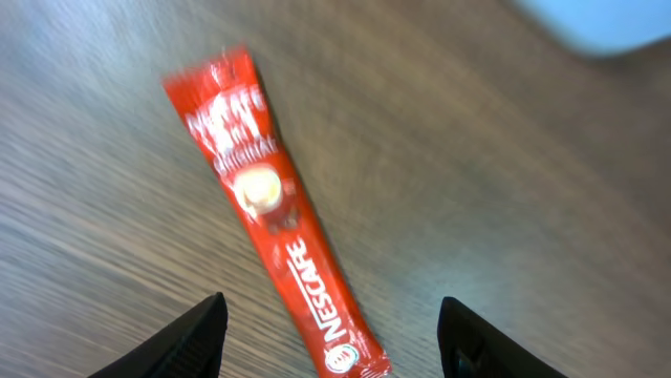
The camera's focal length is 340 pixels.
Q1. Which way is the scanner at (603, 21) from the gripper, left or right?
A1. right

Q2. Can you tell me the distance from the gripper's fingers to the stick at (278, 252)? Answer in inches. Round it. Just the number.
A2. 2

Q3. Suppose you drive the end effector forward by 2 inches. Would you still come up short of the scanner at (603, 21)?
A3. Yes

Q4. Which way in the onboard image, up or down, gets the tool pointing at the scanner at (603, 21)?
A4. up

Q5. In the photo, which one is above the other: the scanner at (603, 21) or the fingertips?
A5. The scanner at (603, 21)

